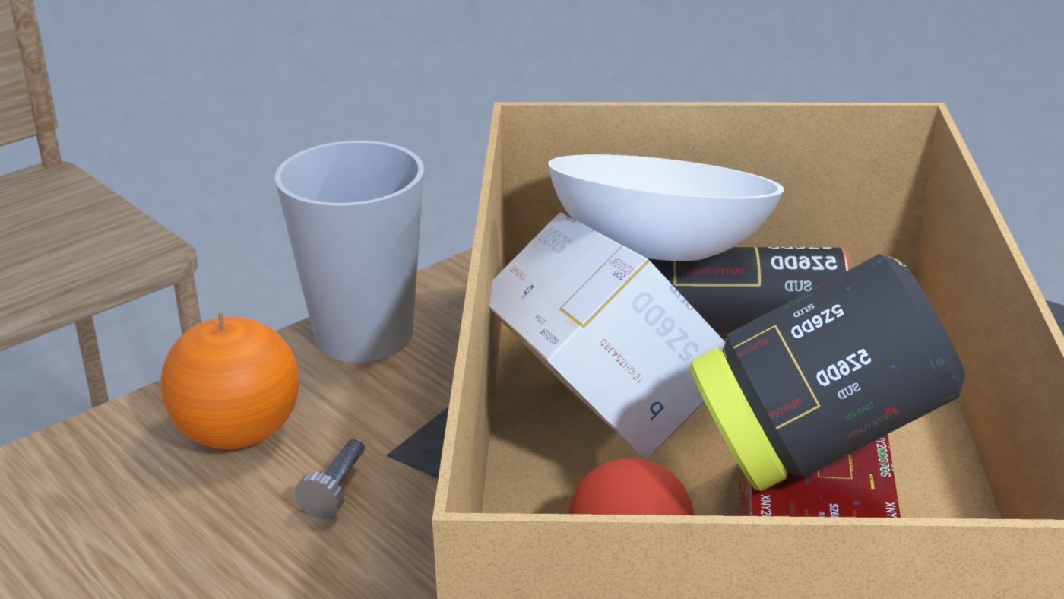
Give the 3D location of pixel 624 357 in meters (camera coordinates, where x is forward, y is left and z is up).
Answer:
(0.673, -0.042, -0.027)

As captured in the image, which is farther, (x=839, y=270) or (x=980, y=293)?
(x=839, y=270)

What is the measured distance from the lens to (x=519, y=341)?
33.56 inches

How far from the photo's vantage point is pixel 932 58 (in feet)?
12.194

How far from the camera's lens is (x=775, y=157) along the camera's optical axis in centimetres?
86.5

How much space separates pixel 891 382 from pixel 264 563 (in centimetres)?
30.8

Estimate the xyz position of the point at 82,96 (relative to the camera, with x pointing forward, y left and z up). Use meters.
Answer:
(3.591, 1.098, 0.497)

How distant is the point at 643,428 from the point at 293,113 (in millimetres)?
2907

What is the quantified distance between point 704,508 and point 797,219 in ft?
0.777

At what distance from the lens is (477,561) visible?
542 millimetres

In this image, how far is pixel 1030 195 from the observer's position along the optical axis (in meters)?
3.056

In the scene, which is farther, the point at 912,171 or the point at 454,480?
the point at 912,171

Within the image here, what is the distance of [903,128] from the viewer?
2.798ft

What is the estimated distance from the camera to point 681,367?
68.2cm

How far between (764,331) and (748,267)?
9.36 inches

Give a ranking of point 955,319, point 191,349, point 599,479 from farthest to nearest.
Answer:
point 955,319
point 191,349
point 599,479

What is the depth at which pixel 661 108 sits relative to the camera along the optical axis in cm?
85.2
